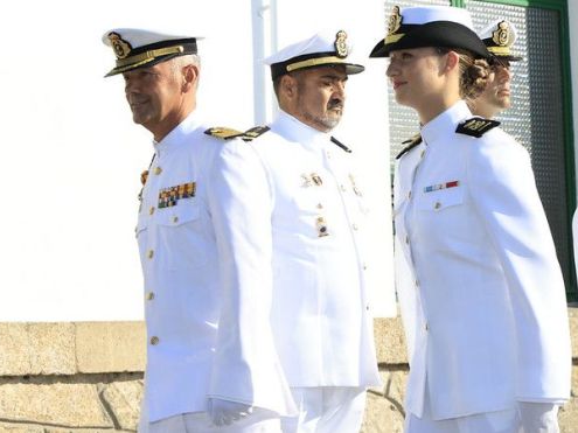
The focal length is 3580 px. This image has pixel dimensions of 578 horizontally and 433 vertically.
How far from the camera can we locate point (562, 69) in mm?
19754

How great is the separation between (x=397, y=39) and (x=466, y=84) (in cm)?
27

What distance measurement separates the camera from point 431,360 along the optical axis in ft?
32.9

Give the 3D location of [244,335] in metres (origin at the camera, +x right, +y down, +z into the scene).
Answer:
(-0.11, 0.31, 9.18)

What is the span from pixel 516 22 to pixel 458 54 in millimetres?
9175

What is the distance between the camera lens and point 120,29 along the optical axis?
1033 cm

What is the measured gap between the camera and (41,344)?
45.5 ft

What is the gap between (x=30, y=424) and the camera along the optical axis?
14.0m

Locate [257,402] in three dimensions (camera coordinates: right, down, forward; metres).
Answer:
(-0.08, 0.47, 9.15)

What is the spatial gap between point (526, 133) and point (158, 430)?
10210 millimetres

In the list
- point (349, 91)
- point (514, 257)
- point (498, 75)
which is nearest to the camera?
point (514, 257)

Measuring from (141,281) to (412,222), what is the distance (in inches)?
197

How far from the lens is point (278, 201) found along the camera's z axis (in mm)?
12165

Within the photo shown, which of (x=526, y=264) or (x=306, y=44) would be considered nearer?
(x=526, y=264)

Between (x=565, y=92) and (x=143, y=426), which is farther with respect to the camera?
(x=565, y=92)

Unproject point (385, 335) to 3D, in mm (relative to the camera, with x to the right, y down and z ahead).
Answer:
(429, 527, 15854)

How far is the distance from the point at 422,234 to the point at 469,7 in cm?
900

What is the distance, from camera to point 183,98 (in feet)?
33.4

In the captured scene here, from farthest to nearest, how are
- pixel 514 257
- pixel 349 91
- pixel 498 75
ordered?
pixel 349 91, pixel 498 75, pixel 514 257

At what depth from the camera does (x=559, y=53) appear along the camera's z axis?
19.7 m

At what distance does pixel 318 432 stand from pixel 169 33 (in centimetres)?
210

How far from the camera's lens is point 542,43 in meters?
19.7

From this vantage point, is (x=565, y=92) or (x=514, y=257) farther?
(x=565, y=92)
